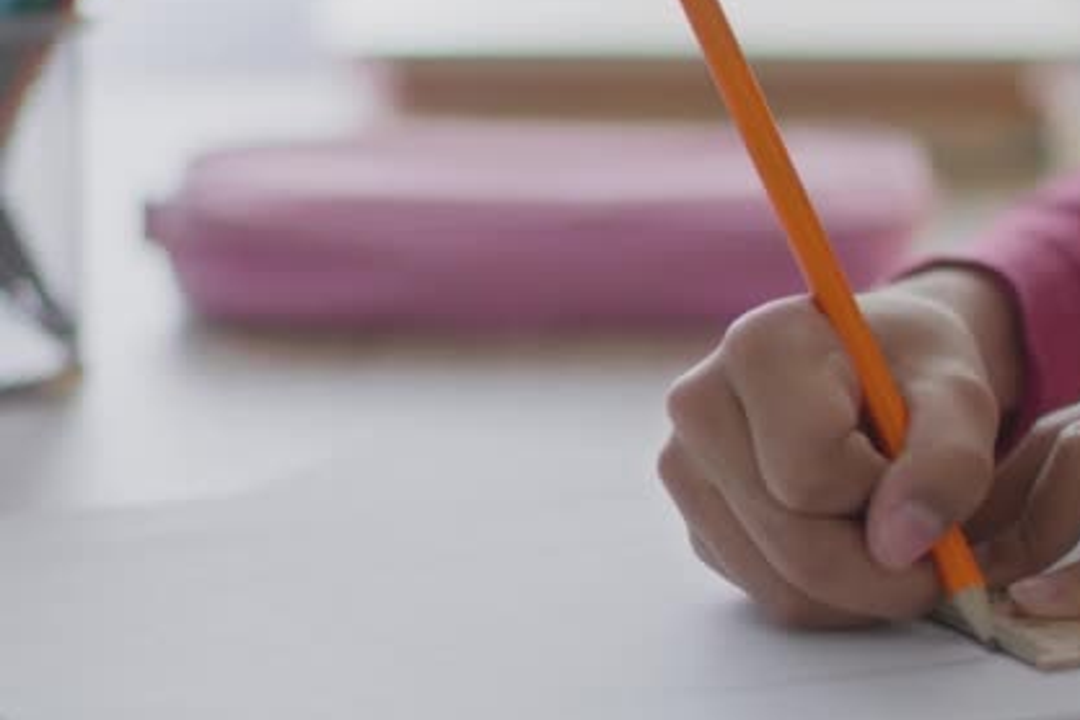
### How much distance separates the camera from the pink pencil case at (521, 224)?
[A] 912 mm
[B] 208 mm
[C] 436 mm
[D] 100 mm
[A]

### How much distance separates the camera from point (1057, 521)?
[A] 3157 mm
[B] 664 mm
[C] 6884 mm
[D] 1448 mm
[B]

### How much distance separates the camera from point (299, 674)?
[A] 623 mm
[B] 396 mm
[A]

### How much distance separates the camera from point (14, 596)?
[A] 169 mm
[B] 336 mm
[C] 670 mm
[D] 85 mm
[C]

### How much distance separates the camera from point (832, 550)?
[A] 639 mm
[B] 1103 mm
[A]

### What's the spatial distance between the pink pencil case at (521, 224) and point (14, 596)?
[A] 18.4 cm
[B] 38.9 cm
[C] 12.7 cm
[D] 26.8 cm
[D]

